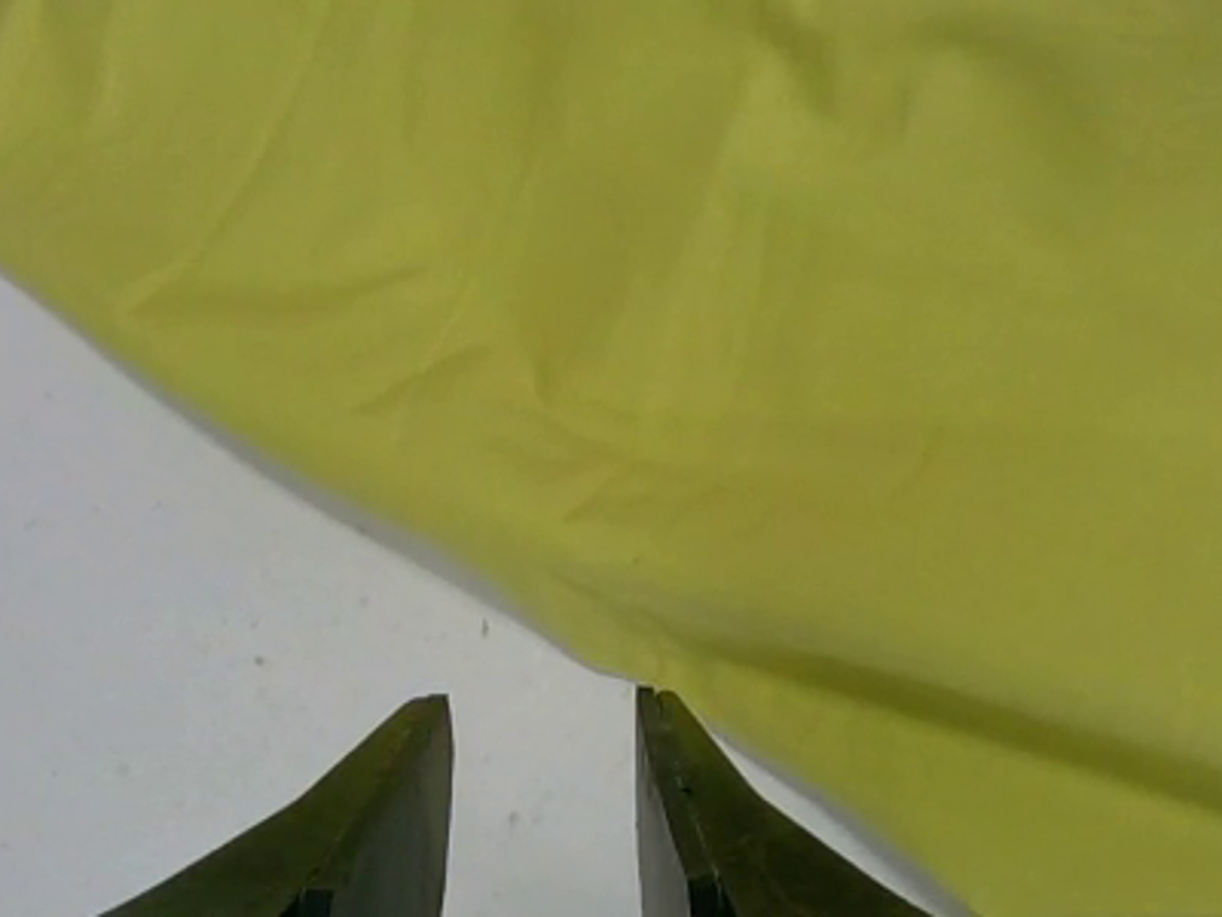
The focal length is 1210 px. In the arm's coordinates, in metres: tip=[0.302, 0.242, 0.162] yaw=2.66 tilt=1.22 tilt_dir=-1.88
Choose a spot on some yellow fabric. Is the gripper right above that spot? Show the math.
Yellow fabric: pixel (939, 282)
Where the gripper would land: (815, 819)
Offset right in the picture ≈ 0.039 m
Offset up in the picture ≈ 0.113 m
Picture right, in the arm's axes = (cos(yaw), sin(yaw)) = (cos(2.66), sin(2.66)) = (-0.886, 0.463)
Picture up, in the arm's axes = (-sin(yaw), cos(yaw)) = (-0.463, -0.886)
Move = offset right · picture right + offset up · picture up = 0.039 · (-0.886, 0.463) + 0.113 · (-0.463, -0.886) = (-0.087, -0.082) m
New position = tip + move = (0.302, 0.242) + (-0.087, -0.082) = (0.215, 0.160) m
Distance to move = √((-0.087)² + (-0.082)²) = 0.120 m
Lined up (within 0.02 m)? 0.120 ≥ 0.02, so no
